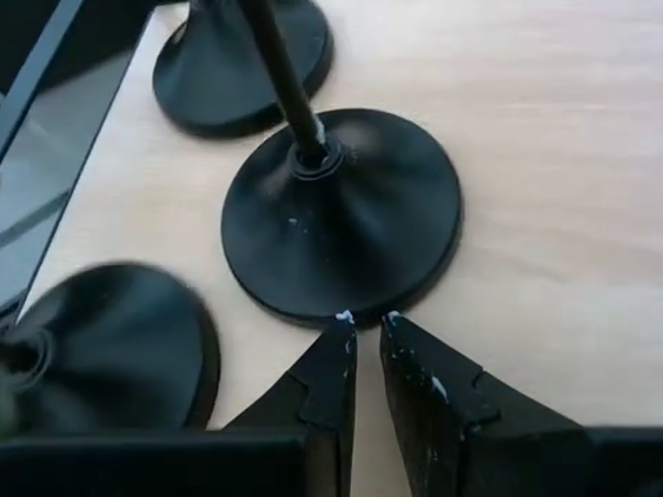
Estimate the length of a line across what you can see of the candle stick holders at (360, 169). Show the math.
Physical span ≈ 6.5 cm
Edges: (246, 160), (456, 177)
Span in pixels = sqrt((456 - 246)^2 + (177 - 160)^2) = 211 px
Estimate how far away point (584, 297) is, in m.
0.11
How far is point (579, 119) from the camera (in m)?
0.12
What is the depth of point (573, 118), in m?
0.13
